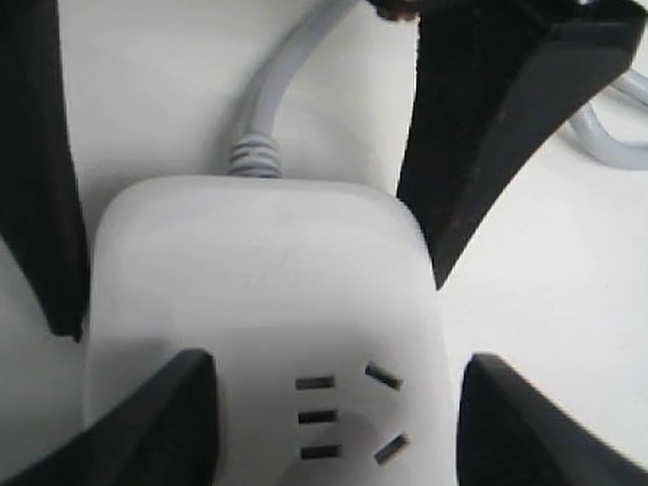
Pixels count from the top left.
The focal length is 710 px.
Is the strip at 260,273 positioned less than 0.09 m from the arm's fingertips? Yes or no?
yes
